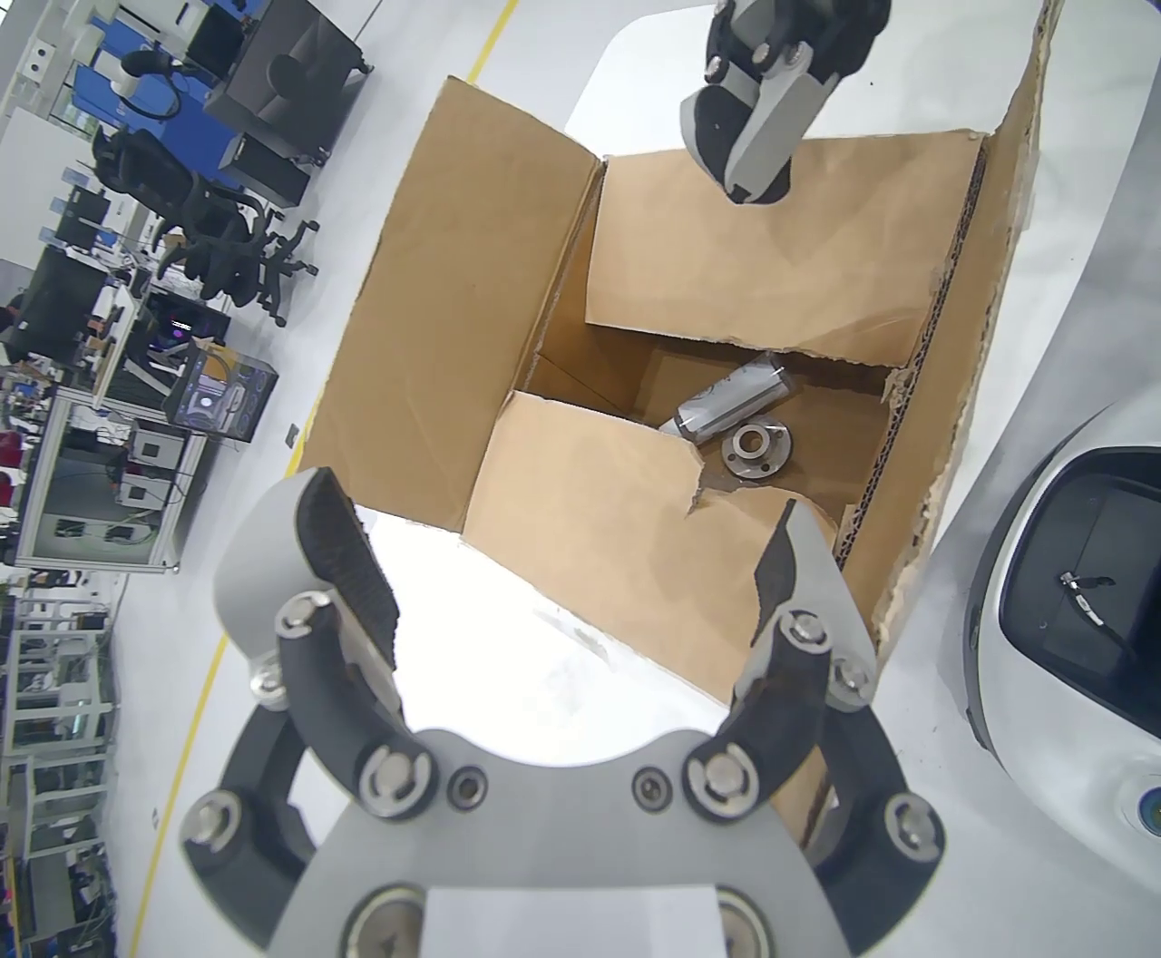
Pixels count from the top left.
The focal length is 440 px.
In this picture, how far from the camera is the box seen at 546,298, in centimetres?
31.3
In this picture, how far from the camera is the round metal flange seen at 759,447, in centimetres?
36.9
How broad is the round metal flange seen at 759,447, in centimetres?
5.7
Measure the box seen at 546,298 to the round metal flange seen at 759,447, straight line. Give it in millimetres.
215
